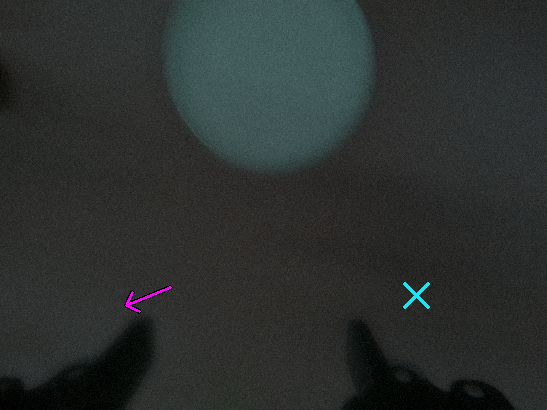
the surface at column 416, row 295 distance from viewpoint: 46 cm
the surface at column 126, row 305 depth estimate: 50 cm
